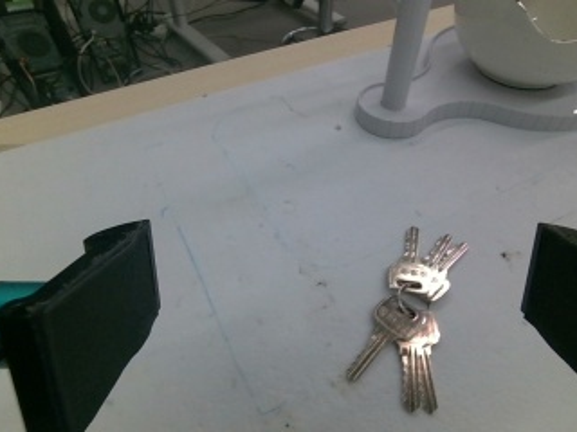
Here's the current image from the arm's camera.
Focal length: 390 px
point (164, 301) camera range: 219 mm
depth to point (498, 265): 229 mm
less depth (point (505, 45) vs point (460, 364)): point (460, 364)
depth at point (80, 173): 286 mm
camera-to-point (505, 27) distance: 276 mm
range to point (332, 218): 255 mm
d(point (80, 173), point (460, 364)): 275 mm
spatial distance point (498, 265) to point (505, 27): 176 mm
